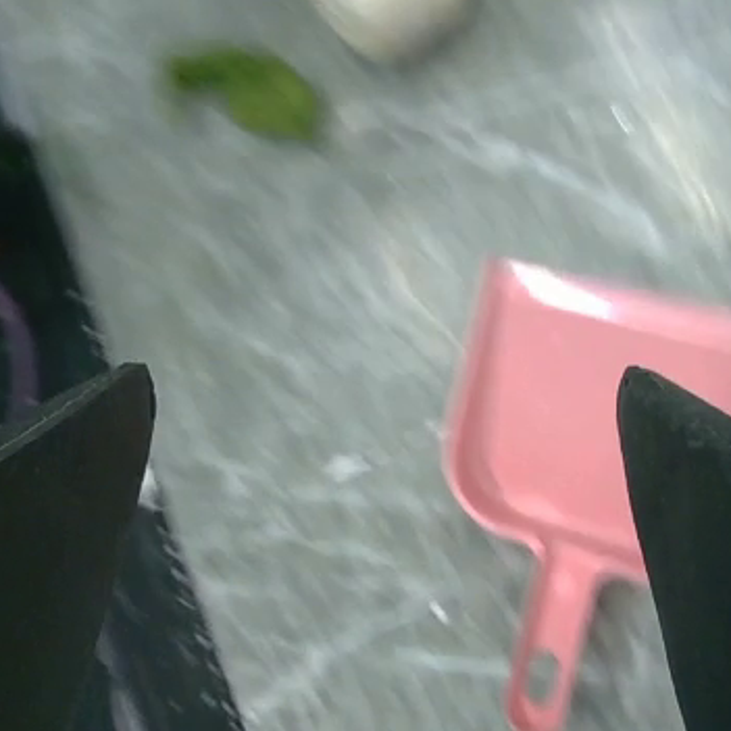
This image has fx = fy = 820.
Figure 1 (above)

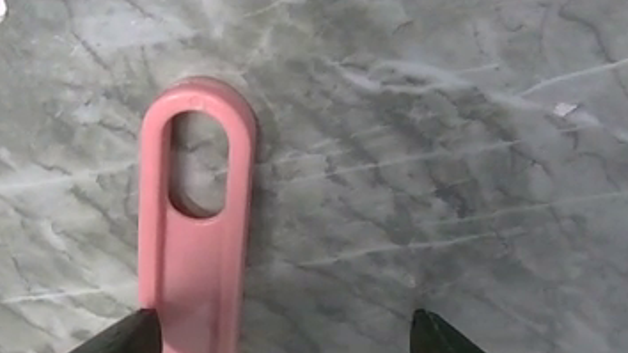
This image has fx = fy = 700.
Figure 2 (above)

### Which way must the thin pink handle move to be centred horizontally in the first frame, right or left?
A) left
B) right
A

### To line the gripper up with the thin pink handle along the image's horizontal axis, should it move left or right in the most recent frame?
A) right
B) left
B

